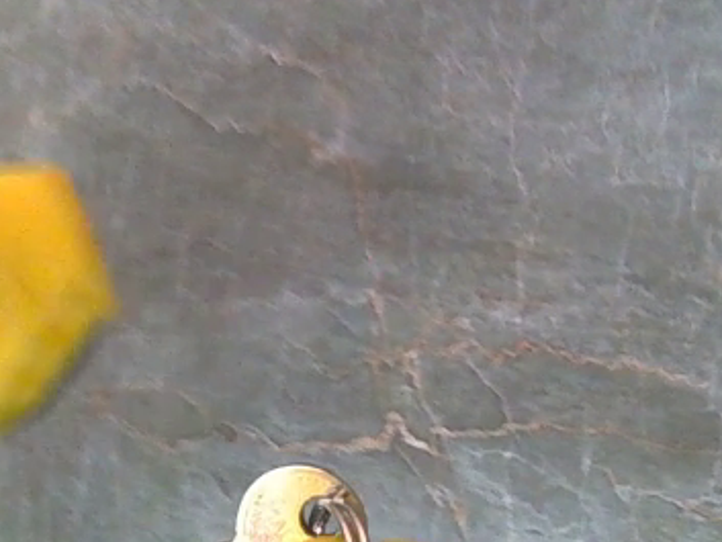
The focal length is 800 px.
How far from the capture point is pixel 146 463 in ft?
0.78

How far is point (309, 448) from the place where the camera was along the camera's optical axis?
193 mm

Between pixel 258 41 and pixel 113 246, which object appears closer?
pixel 258 41

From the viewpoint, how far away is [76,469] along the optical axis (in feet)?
0.87

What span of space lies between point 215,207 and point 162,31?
61 mm

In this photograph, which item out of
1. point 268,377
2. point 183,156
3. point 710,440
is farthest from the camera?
point 183,156

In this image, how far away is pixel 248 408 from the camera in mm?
209

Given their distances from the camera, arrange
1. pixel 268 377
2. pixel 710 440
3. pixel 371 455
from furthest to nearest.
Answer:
pixel 268 377, pixel 371 455, pixel 710 440

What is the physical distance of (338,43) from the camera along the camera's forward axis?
0.19m

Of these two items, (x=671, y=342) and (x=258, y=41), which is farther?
(x=258, y=41)

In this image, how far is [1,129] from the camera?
0.31 meters

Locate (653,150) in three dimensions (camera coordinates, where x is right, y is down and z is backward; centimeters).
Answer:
(5.2, -2.1, -14.0)

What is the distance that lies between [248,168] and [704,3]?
0.390ft

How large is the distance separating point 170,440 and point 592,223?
14.1cm

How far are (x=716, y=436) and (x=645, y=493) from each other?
0.02 m

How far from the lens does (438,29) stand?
0.17 m

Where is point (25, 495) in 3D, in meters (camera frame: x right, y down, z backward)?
(-0.120, 0.081, -0.287)

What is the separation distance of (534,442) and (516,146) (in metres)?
0.06

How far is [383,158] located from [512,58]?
0.122 feet

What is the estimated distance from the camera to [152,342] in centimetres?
23.8

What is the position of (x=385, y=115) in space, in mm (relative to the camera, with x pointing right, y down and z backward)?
(6, -35, -181)

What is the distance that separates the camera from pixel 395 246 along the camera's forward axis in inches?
7.00
